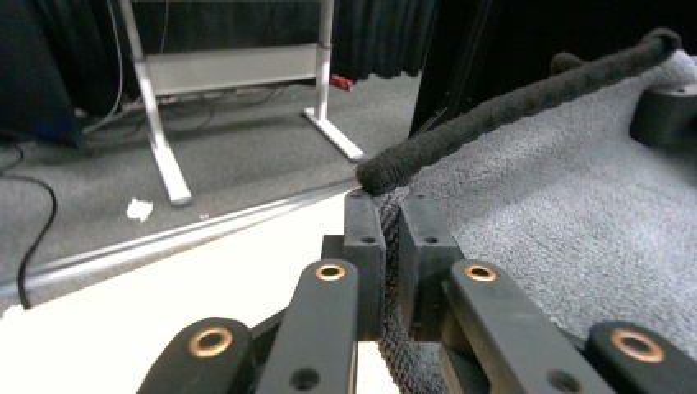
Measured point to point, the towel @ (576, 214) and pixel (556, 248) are 2.0 cm apart.
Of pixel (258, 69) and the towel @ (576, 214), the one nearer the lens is the towel @ (576, 214).
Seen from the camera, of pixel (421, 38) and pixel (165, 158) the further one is pixel (421, 38).
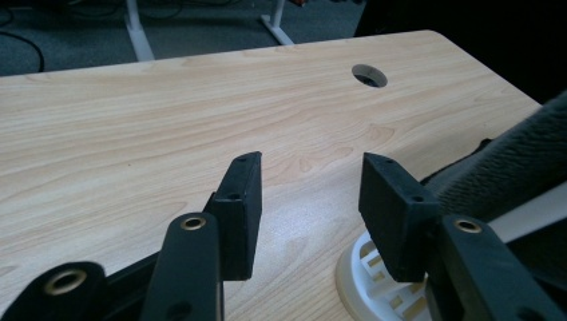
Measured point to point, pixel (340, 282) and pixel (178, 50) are 141.4 cm apart.
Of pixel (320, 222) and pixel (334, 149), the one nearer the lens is pixel (320, 222).
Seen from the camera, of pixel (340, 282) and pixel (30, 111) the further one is pixel (30, 111).
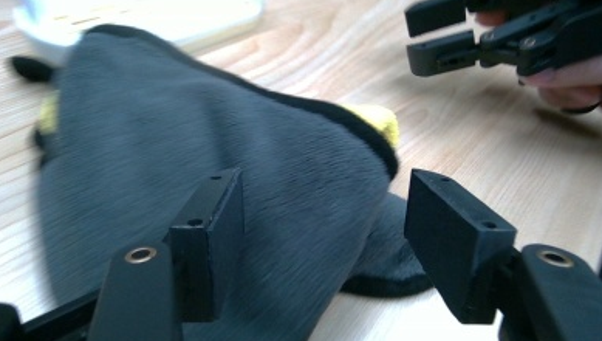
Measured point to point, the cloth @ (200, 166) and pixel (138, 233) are 3.4 cm apart.
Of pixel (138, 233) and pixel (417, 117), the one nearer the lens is pixel (138, 233).
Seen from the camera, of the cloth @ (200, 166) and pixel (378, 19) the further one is pixel (378, 19).
